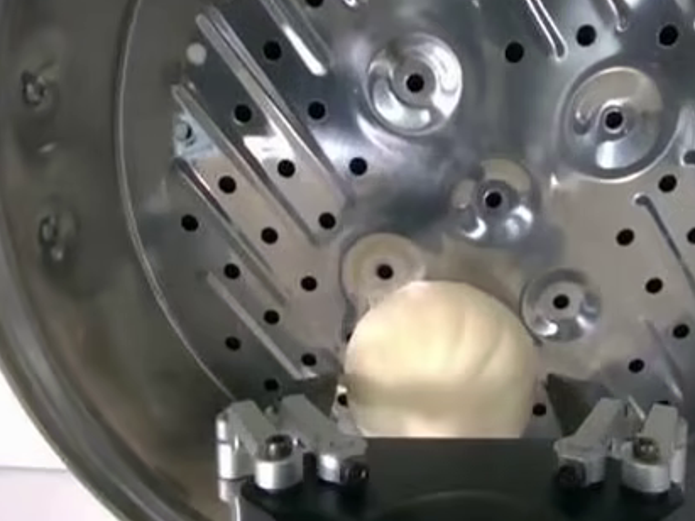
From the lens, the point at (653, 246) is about 20 centimetres away.
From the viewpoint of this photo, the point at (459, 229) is 21 centimetres away.
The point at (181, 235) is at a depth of 23 centimetres.
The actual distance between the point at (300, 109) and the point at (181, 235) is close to 7 centimetres.
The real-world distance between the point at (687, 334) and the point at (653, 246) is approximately 4 centimetres.
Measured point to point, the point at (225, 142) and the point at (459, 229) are 9 centimetres apart.
